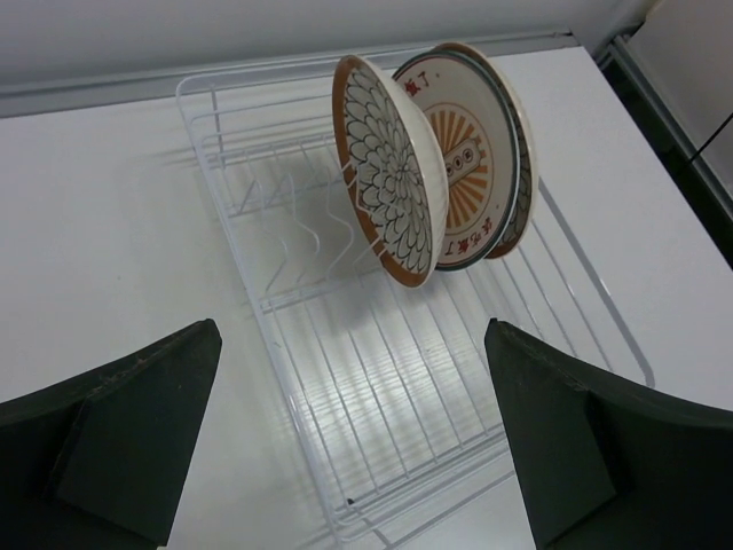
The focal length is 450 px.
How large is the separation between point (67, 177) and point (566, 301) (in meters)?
0.560

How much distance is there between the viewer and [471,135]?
1.265 ft

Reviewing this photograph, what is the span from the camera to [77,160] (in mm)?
449

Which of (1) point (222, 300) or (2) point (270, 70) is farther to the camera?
(2) point (270, 70)

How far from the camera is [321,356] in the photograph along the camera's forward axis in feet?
1.439

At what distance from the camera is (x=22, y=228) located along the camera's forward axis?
1.350 feet

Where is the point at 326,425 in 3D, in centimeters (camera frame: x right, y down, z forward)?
(-4.1, 13.9, 41.6)

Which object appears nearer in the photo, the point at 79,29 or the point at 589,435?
the point at 589,435

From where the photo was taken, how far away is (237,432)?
394mm

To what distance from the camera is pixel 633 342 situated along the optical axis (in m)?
0.538

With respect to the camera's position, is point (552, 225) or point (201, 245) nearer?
point (201, 245)

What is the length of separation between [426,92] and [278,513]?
1.294ft

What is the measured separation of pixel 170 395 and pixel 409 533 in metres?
0.355

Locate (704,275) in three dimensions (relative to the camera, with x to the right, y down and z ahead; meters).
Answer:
(0.462, 0.000, 0.614)

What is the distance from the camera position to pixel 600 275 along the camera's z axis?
56.7 cm

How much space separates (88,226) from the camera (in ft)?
1.404

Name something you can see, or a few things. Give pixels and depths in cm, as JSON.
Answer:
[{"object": "lattice-pattern plate", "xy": [388, 172], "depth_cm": 42.9}, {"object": "sunburst plate", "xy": [472, 172], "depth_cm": 39.4}]

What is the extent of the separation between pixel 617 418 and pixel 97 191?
0.496 meters
